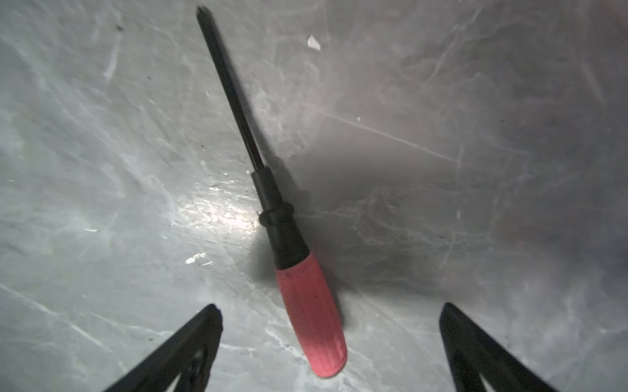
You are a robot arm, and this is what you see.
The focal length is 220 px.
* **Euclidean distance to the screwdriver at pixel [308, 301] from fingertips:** 0.008 m
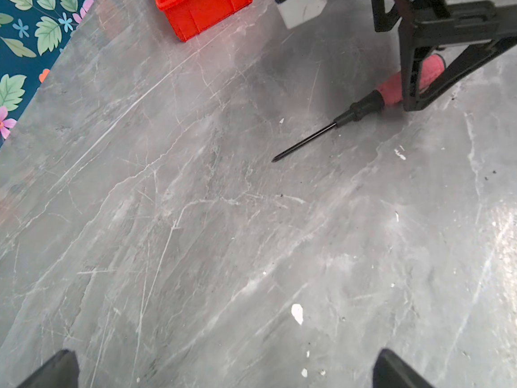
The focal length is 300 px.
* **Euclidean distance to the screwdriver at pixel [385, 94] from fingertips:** 0.252 m
